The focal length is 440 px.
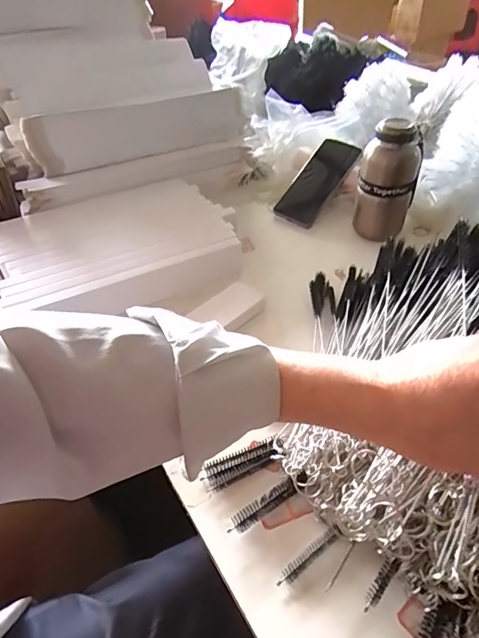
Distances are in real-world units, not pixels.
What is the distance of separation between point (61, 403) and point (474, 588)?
0.281 meters

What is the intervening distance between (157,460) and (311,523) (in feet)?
0.544

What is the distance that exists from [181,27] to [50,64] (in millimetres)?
612

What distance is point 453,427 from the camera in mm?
243

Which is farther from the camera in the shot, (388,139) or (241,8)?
(241,8)

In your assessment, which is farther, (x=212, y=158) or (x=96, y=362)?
(x=212, y=158)

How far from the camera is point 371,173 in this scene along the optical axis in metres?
0.604

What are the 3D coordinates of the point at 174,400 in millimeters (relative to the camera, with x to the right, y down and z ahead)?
(-38, 48, 260)

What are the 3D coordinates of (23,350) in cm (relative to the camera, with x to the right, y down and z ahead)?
(-12.3, 1.8, 25.3)

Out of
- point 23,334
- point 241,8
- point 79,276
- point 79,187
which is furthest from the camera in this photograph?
point 241,8

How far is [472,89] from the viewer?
749mm

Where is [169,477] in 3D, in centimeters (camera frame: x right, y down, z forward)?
(-6.5, 14.7, 40.9)

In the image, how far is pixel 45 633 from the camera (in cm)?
41.6

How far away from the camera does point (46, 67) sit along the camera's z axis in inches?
35.86

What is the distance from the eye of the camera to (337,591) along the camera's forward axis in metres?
0.332

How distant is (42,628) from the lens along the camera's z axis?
420 mm

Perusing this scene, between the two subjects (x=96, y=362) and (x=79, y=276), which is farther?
(x=79, y=276)

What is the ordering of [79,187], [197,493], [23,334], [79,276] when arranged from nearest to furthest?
[23,334]
[197,493]
[79,276]
[79,187]

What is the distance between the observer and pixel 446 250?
0.468 meters

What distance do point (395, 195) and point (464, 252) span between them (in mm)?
192

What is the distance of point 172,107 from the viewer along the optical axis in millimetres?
690

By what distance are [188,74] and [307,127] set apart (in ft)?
0.788

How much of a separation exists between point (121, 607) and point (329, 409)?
0.354 meters
